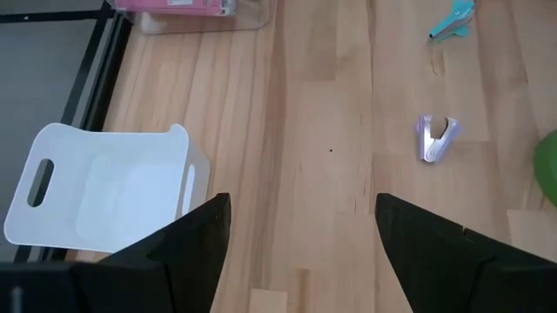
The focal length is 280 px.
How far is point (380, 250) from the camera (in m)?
0.309
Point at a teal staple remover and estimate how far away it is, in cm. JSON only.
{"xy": [453, 26], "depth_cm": 36.0}
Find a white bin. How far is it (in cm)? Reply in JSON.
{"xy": [130, 177], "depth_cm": 38.1}
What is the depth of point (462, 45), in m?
0.368
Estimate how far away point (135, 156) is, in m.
0.379
